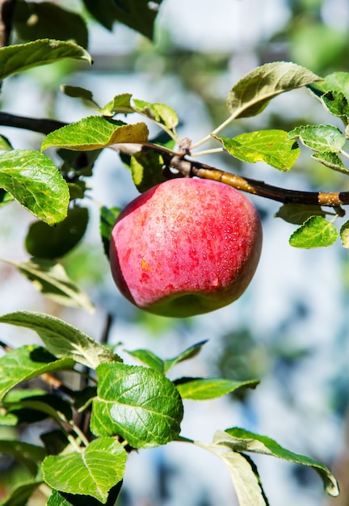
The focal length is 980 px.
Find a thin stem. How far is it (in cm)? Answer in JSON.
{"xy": [214, 132], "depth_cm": 46.7}
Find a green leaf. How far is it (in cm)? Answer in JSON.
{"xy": [275, 450], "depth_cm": 46.4}
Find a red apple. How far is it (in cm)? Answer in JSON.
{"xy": [186, 247], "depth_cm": 48.3}
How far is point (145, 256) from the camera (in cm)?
48.9
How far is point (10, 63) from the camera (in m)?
0.489
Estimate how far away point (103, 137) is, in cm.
44.3
